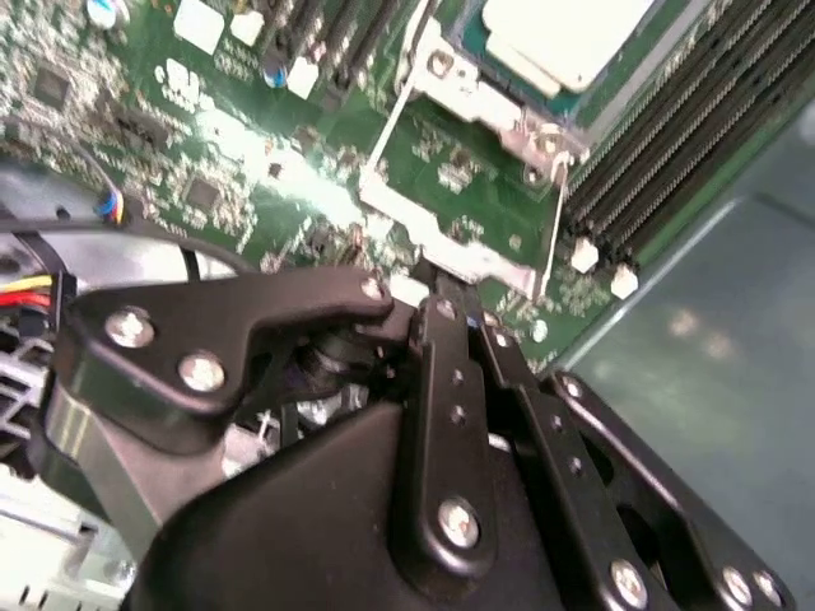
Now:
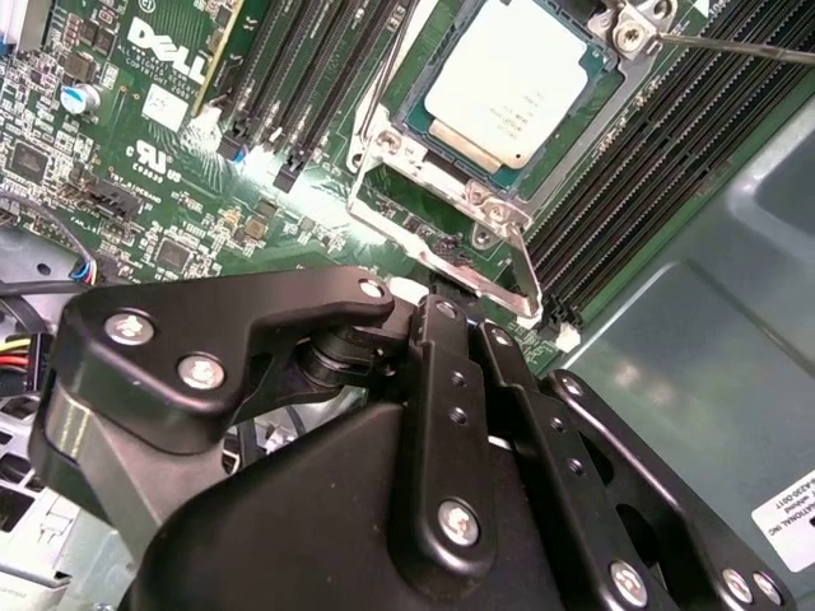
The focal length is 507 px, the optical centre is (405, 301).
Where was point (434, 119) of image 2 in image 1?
[491, 34]
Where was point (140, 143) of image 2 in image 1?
[170, 61]
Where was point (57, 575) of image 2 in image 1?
[82, 530]
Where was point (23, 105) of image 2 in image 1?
[47, 22]
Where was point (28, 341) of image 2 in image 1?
[50, 281]
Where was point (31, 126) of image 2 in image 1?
[54, 47]
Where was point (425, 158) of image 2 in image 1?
[479, 80]
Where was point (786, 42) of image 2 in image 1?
out of view
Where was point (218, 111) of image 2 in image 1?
[260, 19]
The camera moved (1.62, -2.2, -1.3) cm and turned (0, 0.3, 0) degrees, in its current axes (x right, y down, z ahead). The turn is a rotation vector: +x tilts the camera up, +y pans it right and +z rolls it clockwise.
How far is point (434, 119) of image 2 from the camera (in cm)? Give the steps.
Match in image 1: (491, 34)
Lens distortion: small
Corrected for the turn = (491, 34) rotated by (0, -0.3, 0) degrees = (488, 34)
Parallax in y = 34 - 119 = -85 px
Pixels from centre = 34 - 301 = -267 px
Depth = (focal length * move down - pixels from centre * move ahead) / parallax = (507 * (-2.2) - (-267) * (-1.3)) / (-85) = (-1115.4 - 347.1) / (-85) = -1462.5 / (-85) = 17.2 cm
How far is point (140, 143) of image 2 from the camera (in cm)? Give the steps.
Match in image 1: (170, 61)
Lens distortion: small
Corrected for the turn = (170, 61) rotated by (0, -0.3, 0) degrees = (167, 60)
Parallax in y = 60 - 143 = -83 px
Pixels from centre = 60 - 301 = -241 px
Depth = (focal length * move down - pixels from centre * move ahead) / parallax = (507 * (-2.2) - (-241) * (-1.3)) / (-83) = (-1115.4 - 313.3) / (-83) = -1428.7 / (-83) = 17.2 cm
